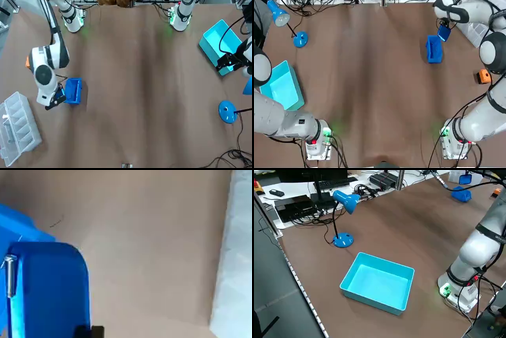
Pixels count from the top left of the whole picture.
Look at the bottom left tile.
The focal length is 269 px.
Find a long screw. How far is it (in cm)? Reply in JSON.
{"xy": [9, 276], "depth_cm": 14.7}
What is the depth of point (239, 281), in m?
0.396
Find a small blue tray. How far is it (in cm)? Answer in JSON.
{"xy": [46, 297], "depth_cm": 15.1}
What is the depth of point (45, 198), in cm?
30.6
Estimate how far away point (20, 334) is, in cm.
14.9
